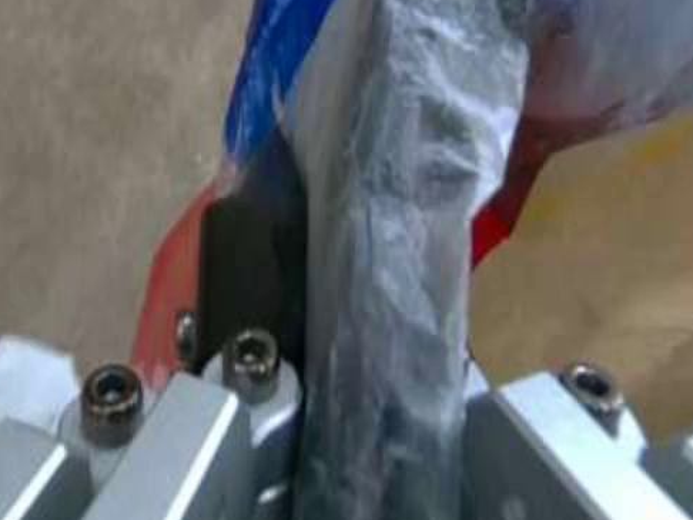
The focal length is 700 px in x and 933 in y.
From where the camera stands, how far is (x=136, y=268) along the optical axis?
548 mm

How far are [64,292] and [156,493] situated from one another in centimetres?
46.9

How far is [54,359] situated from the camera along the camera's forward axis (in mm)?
467

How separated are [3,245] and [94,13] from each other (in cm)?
20.8

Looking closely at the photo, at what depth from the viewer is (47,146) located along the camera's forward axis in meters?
0.540

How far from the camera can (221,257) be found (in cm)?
11.4

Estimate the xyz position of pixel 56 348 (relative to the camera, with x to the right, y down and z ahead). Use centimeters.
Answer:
(-21.1, 4.9, 48.9)

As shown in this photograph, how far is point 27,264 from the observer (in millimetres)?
497

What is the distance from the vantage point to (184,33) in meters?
0.672

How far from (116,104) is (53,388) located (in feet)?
0.716

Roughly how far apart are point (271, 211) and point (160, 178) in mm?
503

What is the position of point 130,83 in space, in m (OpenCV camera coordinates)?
(-0.197, -0.121, 0.612)

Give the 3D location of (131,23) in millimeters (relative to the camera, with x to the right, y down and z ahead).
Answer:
(-205, -170, 636)

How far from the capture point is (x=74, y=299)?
510 mm

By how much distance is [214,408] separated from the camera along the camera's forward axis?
0.291 ft

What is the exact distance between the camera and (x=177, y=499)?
0.079 m
